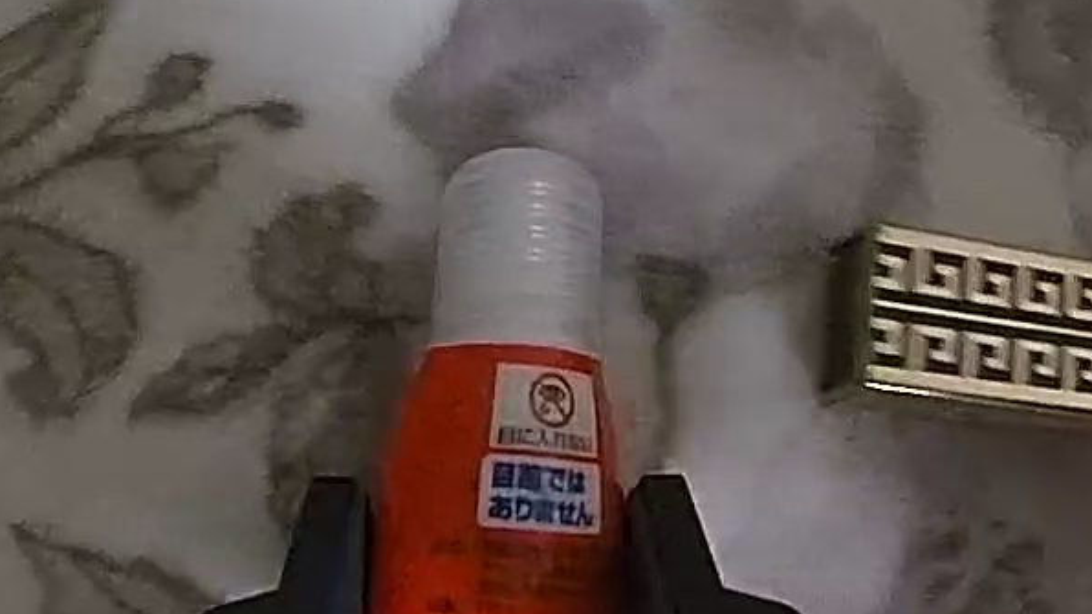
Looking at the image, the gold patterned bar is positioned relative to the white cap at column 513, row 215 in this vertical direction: down.
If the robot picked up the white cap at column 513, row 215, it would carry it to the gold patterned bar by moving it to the right in the frame.
